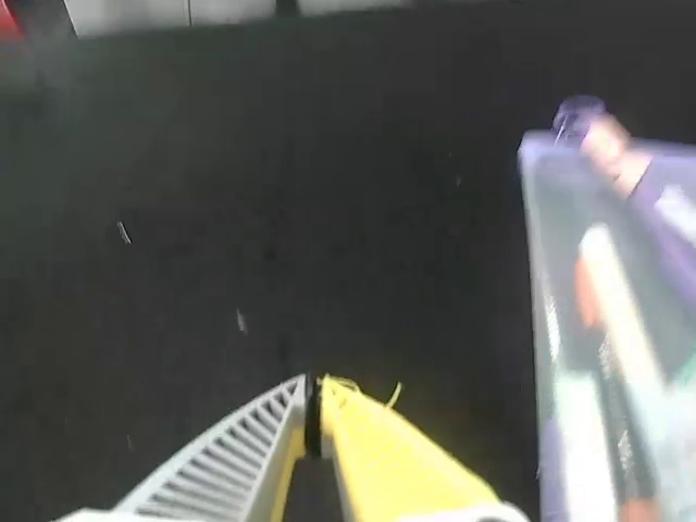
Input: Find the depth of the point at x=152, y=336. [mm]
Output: 269 millimetres
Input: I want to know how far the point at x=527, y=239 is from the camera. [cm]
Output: 27.5 centimetres
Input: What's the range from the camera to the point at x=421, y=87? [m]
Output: 0.350 metres
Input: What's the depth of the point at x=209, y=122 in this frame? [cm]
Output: 35.3 centimetres
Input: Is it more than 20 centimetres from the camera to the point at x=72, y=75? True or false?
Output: true
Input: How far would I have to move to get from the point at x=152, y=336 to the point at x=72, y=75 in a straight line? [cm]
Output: 26.1 centimetres
